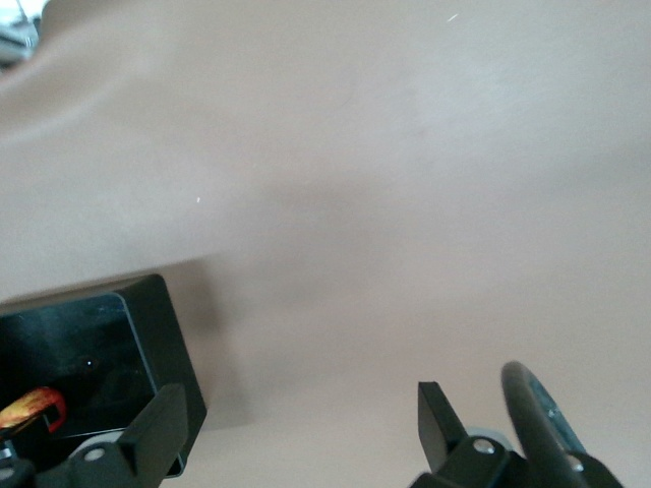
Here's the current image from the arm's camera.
> How far back from the lens is the point at 520,120?
439 millimetres
> How far back from the lens is the box @ 153,336?
459 millimetres
> How far back from the lens is the point at 598,436?
515 millimetres
> How far back from the lens is the point at 421,411?
142 millimetres
> How far back from the lens is the point at 457,78?
436 millimetres
> How far back from the lens is the point at 169,267?
522 millimetres
> What distance is the point at 332,273 from the camera at?
502 millimetres
> Let me know the depth of the point at 33,251.
536 millimetres
